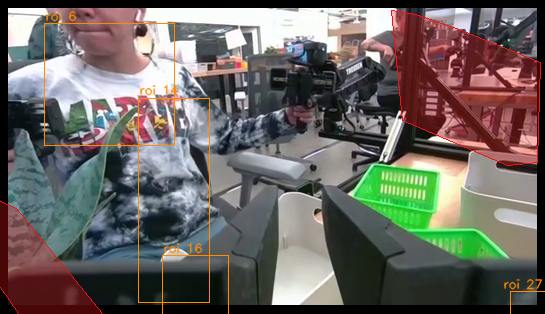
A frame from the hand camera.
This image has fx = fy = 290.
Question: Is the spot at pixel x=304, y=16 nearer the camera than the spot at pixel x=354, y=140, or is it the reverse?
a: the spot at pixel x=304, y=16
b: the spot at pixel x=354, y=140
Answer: b: the spot at pixel x=354, y=140

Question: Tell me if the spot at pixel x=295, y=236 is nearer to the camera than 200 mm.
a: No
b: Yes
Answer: a: No

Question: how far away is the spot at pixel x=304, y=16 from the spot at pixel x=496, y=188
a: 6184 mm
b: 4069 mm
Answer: b: 4069 mm

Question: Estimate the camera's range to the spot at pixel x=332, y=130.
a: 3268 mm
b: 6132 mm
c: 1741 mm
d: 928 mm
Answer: d: 928 mm

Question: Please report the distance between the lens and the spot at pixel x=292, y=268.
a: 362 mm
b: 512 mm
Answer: a: 362 mm

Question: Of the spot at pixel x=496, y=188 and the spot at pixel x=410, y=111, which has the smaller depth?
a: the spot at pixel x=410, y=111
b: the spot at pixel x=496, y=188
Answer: b: the spot at pixel x=496, y=188

